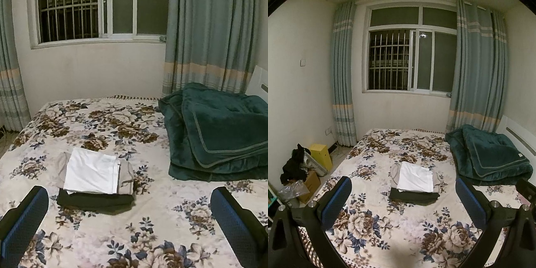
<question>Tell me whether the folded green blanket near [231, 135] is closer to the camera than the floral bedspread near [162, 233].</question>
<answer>Nope</answer>
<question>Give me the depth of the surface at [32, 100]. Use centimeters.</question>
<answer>197.9</answer>
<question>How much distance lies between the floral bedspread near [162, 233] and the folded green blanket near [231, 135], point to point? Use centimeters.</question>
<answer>55.0</answer>
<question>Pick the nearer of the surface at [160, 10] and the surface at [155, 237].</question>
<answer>surface at [155, 237]</answer>
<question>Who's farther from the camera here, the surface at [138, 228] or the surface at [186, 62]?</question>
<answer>surface at [186, 62]</answer>
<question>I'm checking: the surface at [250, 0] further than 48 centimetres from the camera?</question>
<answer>Yep</answer>
